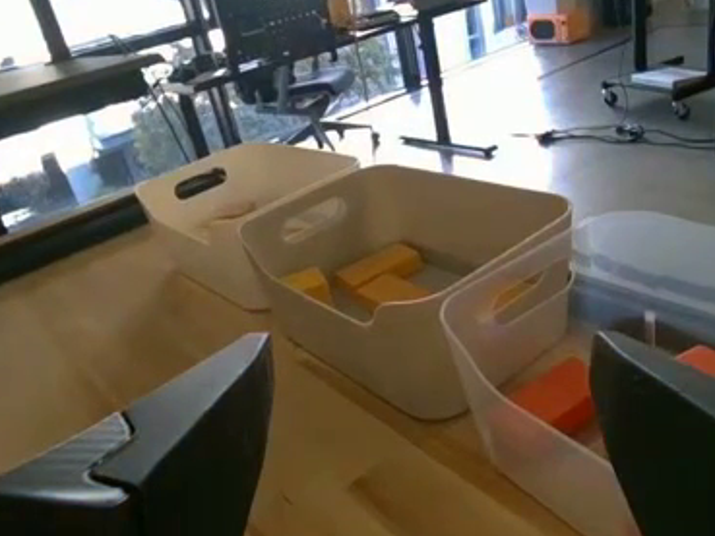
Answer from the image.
TCP to the orange block at pixel (553, 395), side/vertical/depth components?
[A] 3 inches left; 5 inches down; 7 inches forward
[B] 3 inches left; 5 inches up; 7 inches forward
[C] 3 inches right; 5 inches up; 7 inches forward
[D] 3 inches right; 5 inches down; 7 inches forward
D

